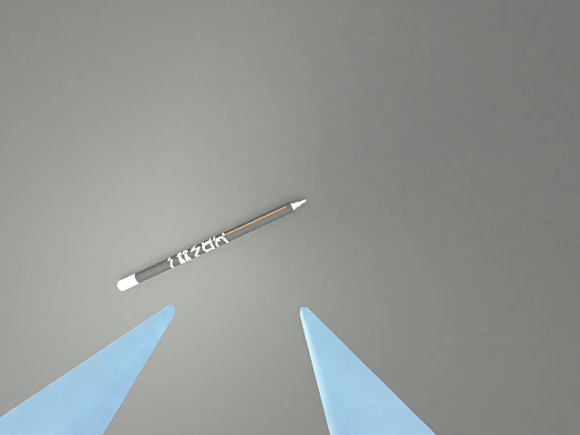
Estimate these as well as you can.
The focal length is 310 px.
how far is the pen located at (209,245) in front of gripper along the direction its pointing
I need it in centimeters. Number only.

8

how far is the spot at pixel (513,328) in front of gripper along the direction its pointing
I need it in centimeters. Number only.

9

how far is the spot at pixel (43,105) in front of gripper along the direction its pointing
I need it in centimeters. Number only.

8

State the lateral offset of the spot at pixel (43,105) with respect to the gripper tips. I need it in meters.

left: 0.14

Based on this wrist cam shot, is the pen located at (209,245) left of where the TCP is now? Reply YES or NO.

YES

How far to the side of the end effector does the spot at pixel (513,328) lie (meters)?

right: 0.20

